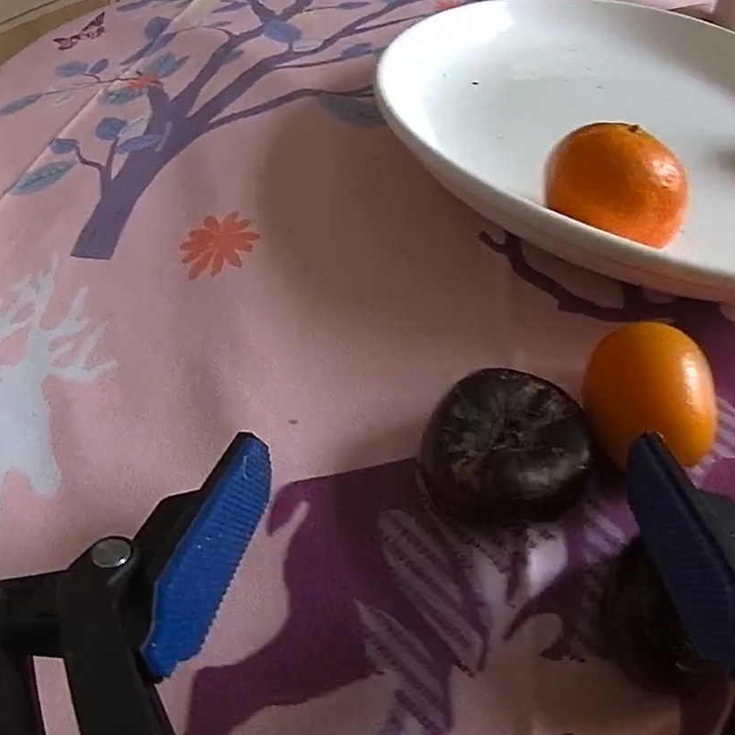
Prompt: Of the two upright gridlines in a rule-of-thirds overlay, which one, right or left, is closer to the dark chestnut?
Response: right

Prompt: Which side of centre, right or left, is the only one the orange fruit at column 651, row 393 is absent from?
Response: left

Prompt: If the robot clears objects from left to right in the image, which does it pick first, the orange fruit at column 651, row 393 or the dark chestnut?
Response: the dark chestnut

